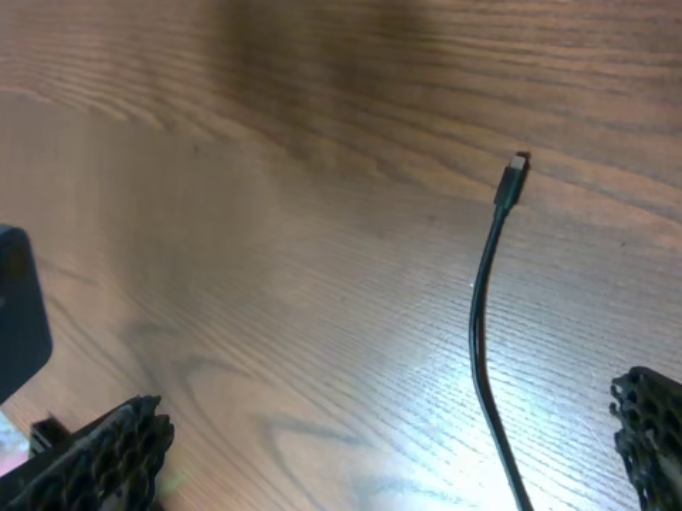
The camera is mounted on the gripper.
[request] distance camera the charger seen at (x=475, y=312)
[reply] Approx. 26.9 centimeters
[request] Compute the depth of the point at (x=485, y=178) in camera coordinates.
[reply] Approx. 26.4 centimeters
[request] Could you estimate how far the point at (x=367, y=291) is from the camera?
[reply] Approx. 31.6 centimeters
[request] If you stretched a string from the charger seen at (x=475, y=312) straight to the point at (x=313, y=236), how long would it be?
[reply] Approx. 13.2 centimeters
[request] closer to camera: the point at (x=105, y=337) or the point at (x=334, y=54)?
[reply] The point at (x=334, y=54)
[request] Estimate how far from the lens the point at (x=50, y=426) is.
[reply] Approx. 59.1 centimeters
